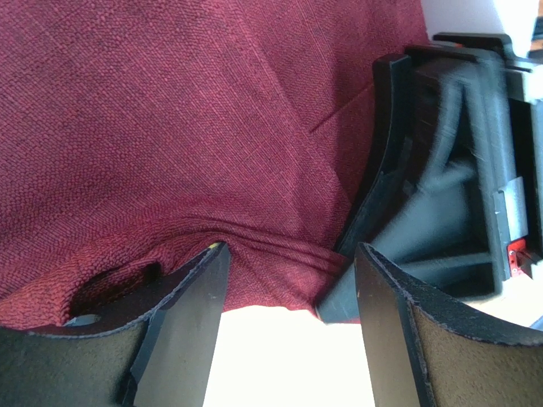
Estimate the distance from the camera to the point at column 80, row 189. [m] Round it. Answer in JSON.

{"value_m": 0.13}

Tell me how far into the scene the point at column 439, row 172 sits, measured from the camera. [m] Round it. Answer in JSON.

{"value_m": 0.13}

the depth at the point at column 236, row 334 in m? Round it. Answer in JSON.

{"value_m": 0.18}

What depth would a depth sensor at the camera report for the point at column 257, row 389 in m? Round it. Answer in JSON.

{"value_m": 0.19}

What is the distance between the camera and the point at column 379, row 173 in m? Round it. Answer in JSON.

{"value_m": 0.17}

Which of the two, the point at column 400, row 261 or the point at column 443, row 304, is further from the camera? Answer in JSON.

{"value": "point at column 400, row 261"}

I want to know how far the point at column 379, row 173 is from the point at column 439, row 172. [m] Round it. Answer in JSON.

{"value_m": 0.05}

